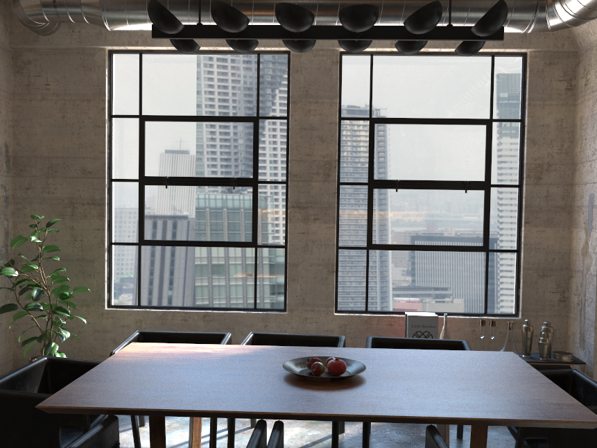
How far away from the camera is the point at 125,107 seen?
6.06 meters

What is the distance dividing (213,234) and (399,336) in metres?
2.06

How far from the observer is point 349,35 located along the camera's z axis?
3.18 metres

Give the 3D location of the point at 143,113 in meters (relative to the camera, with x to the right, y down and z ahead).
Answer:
(-1.52, -1.08, 6.06)

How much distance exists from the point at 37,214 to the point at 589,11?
205 inches

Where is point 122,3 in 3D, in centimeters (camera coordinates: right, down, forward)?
(-148, -186, 524)

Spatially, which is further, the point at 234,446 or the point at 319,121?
the point at 319,121

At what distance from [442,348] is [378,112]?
260 cm

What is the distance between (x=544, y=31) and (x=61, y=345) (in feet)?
17.5

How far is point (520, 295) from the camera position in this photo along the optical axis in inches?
231

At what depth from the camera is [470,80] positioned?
5895 mm

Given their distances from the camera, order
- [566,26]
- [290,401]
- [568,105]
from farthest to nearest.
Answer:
[568,105] → [566,26] → [290,401]

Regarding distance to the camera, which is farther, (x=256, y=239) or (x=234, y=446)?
(x=256, y=239)

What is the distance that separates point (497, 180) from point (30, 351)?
4867mm

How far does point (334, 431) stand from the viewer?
12.4 ft

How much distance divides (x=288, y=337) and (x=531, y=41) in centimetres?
363

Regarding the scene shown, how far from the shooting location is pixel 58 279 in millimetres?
5539

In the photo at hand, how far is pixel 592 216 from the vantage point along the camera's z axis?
17.6 feet

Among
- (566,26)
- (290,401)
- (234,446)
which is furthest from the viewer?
(566,26)

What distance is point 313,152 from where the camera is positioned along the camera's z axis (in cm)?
591

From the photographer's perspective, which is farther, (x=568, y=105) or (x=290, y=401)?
(x=568, y=105)

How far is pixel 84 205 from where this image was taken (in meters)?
6.03

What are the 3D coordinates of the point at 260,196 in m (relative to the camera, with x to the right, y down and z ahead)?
(-0.37, -0.27, 6.01)
